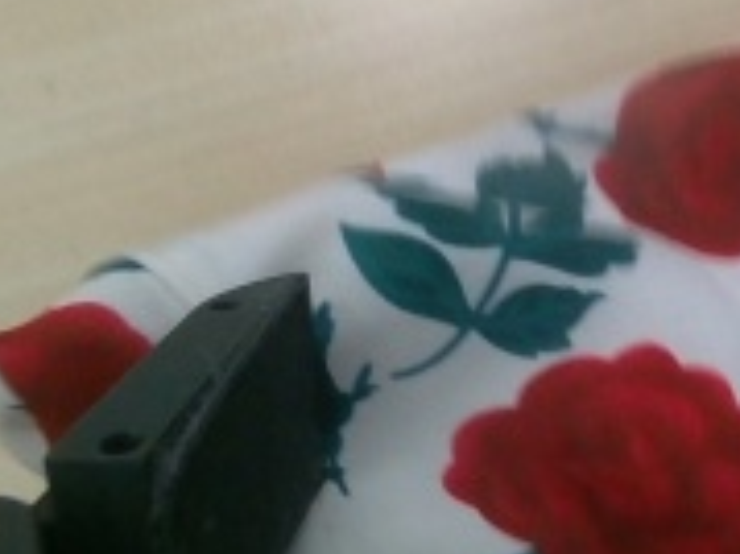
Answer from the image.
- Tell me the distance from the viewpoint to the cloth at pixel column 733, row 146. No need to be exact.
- 0.12 m
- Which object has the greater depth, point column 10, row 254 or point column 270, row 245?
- point column 10, row 254
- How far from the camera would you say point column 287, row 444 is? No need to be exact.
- 0.09 m
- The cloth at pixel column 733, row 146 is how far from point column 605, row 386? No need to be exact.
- 0.05 m
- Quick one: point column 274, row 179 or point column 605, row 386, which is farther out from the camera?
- point column 274, row 179
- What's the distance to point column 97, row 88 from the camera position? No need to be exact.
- 0.16 m
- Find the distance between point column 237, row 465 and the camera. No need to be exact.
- 0.08 m
